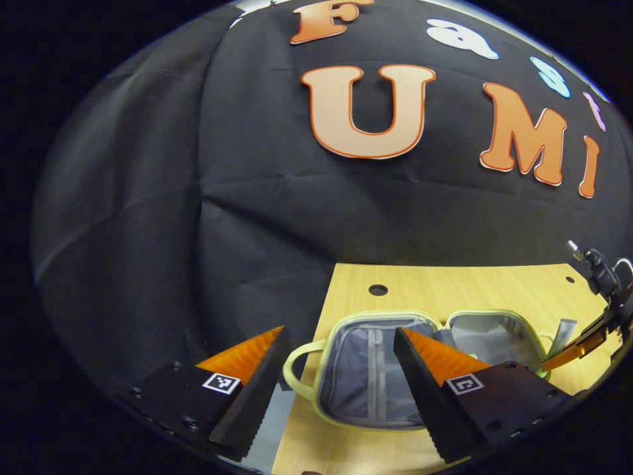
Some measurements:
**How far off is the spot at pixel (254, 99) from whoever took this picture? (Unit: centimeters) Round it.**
43 cm

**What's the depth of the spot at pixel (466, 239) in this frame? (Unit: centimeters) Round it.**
55 cm

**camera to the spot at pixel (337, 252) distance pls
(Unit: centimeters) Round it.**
67 cm

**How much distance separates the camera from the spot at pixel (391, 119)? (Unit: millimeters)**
395 mm

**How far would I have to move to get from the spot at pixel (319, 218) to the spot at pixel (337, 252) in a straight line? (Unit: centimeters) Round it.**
15 cm

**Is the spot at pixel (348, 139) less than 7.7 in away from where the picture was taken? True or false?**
false

